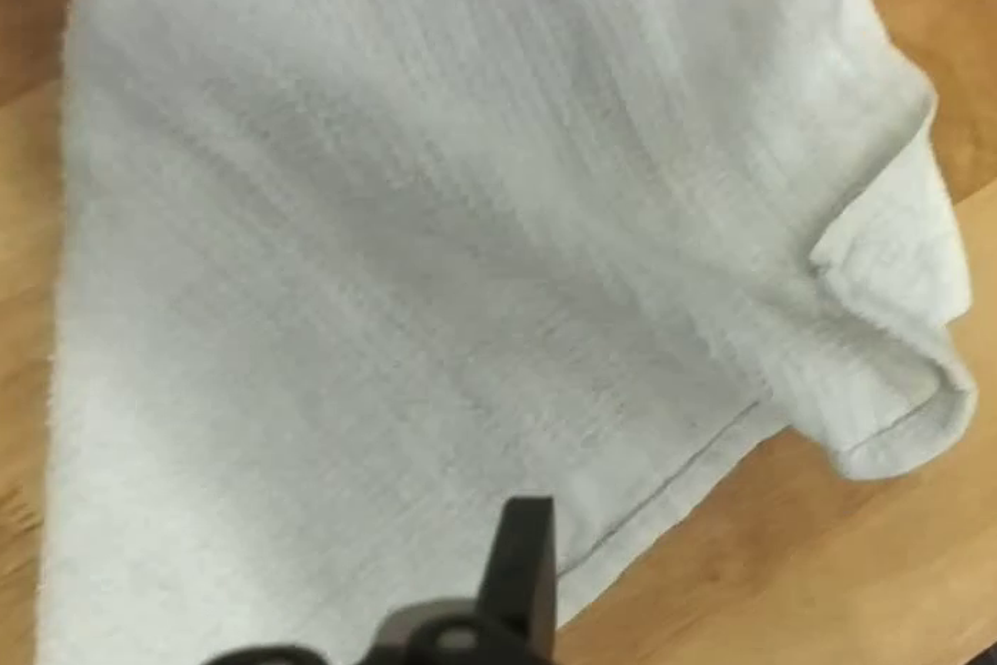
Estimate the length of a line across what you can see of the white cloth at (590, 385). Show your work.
Actual size ≈ 24.5 cm
Opposite edges: (54, 385), (972, 385)
Size in pixels = 972 − 54 = 918 px
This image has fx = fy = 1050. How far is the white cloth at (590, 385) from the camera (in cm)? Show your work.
Distance from the camera = focal length × actual size ÷ size in pixels = 1050 × 24.5 ÷ 918 = 28.0 cm
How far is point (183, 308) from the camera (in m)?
0.262
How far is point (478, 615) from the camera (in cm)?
11.9
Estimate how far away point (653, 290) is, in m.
0.287
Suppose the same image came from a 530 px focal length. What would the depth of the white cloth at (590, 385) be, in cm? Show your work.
Distance from the camera = focal length × actual size ÷ size in pixels = 530 × 24.5 ÷ 918 = 14.1 cm
